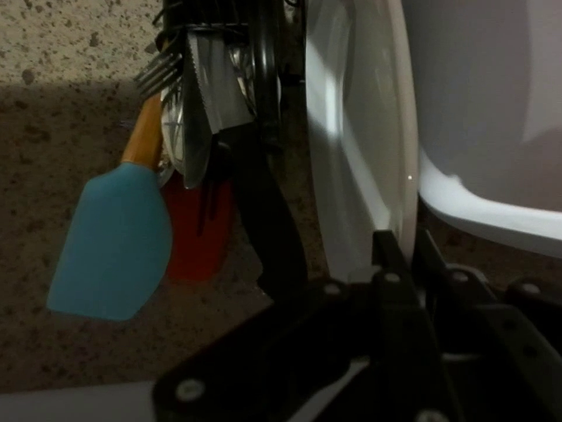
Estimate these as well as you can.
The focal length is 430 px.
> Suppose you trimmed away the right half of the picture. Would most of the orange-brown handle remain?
yes
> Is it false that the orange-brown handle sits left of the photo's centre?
no
